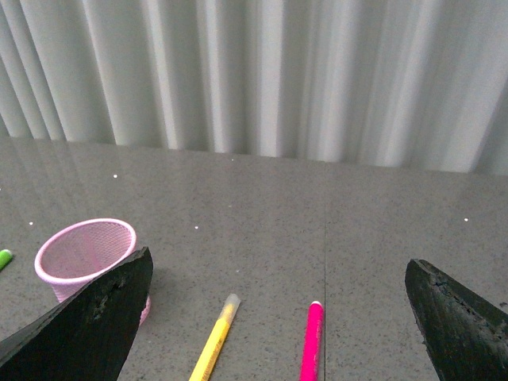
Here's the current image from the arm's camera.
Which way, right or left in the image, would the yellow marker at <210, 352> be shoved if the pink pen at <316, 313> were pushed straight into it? Left.
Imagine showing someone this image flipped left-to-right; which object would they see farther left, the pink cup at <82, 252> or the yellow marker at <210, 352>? The yellow marker.
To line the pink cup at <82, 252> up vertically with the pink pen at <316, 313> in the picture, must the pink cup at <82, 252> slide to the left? No.
